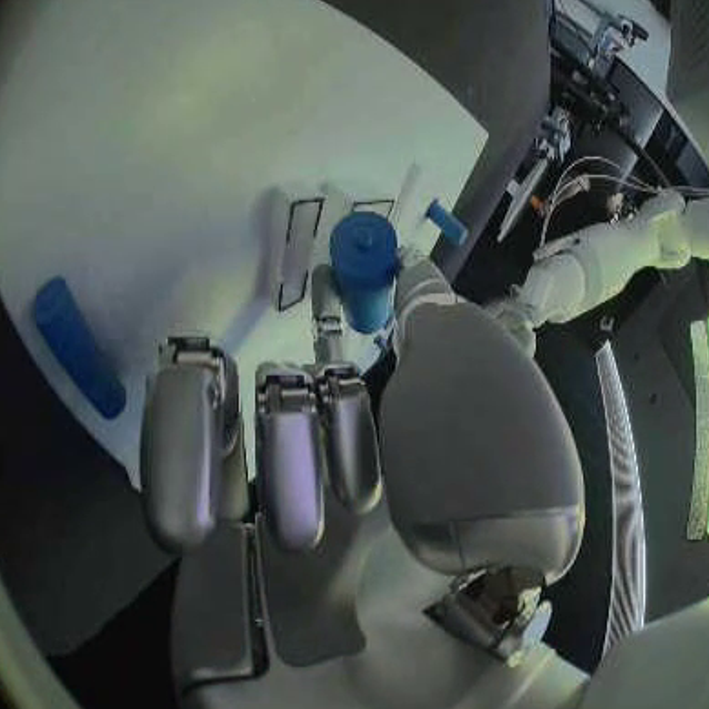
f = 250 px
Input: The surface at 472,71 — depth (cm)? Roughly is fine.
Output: About 13 centimetres
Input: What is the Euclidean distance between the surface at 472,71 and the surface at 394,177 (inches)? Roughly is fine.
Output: About 4 inches
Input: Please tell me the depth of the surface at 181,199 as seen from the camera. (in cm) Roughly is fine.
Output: About 7 centimetres
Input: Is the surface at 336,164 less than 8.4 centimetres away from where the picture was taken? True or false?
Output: False
